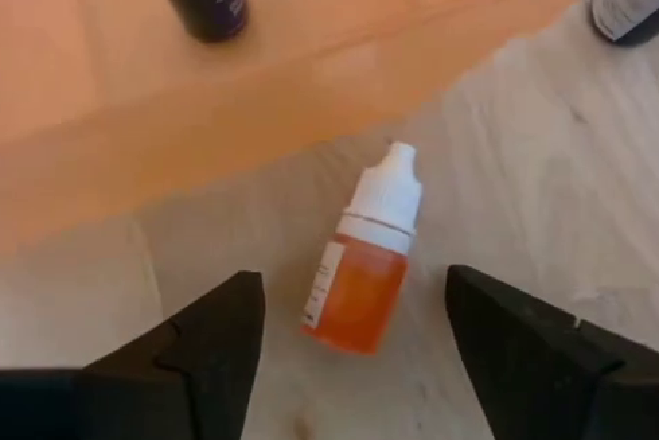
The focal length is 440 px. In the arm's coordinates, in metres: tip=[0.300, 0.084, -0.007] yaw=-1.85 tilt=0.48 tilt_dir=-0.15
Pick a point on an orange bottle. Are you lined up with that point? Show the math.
Orange bottle: pixel (362, 265)
Where the gripper would land: (358, 280)
Gap right in the image ≈ 0.000 m
Gap up in the image ≈ 0.004 m
Image right, in the arm's axes = (cos(yaw), sin(yaw)) = (cos(-1.85), sin(-1.85)) = (-0.276, -0.961)
Image up, in the arm's axes = (-sin(yaw), cos(yaw)) = (0.961, -0.276)
Move = gap right × image right + gap up × image up = 0.000 × (-0.276, -0.961) + 0.004 × (0.961, -0.276) = (0.004, -0.001) m
Target = tip + move = (0.300, 0.084) + (0.004, -0.001) = (0.304, 0.083) m
Length of the move = √(0.004² + (-0.001)²) = 0.004 m
Lined up (within 0.02 m)? 0.004 < 0.02, so yes
